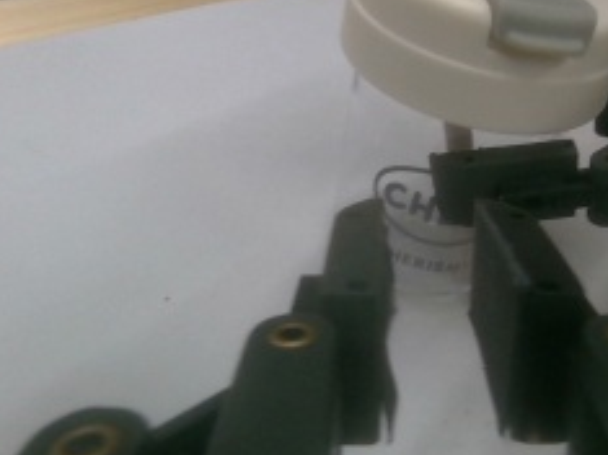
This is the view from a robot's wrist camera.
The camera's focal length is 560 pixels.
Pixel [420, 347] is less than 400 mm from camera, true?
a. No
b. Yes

b. Yes

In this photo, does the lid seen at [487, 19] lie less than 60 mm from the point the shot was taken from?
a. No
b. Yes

a. No

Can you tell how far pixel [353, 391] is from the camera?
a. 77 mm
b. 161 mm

a. 77 mm

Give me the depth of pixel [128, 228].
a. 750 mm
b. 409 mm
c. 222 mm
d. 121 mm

c. 222 mm

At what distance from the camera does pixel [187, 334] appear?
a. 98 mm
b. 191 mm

b. 191 mm

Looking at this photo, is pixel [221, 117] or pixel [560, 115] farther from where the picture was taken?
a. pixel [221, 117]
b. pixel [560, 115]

a. pixel [221, 117]

